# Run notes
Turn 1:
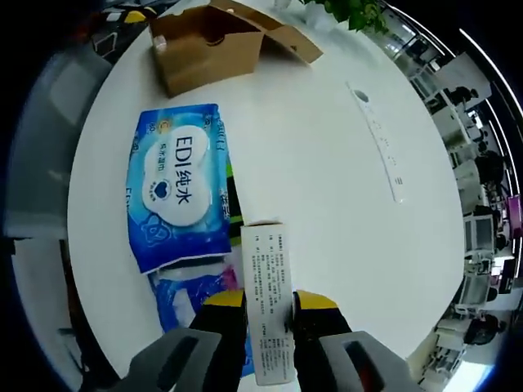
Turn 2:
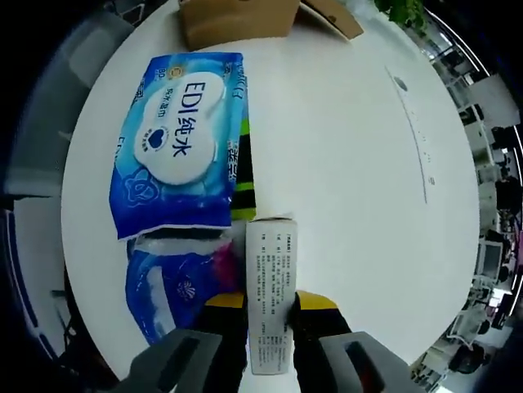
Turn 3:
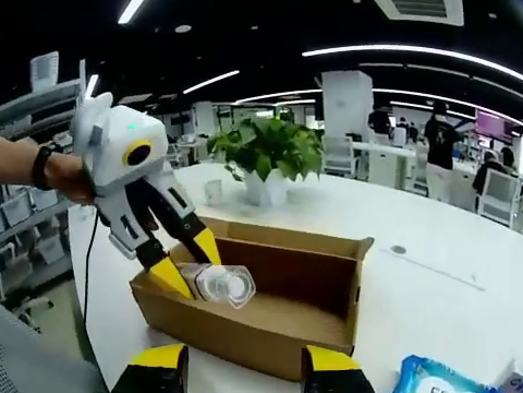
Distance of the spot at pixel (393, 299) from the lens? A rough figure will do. 32 centimeters
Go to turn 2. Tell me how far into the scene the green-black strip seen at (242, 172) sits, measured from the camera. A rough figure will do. 14 centimeters
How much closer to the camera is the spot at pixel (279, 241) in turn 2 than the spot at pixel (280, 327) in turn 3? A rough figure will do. 19 centimeters
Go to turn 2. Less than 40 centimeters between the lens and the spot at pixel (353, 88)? Yes
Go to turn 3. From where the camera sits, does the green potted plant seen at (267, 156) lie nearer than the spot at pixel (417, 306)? No
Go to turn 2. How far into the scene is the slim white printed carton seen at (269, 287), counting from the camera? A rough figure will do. 9 centimeters
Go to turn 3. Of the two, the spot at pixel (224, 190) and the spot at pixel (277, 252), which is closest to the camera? The spot at pixel (277, 252)
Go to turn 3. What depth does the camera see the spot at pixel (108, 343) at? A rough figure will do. 24 centimeters
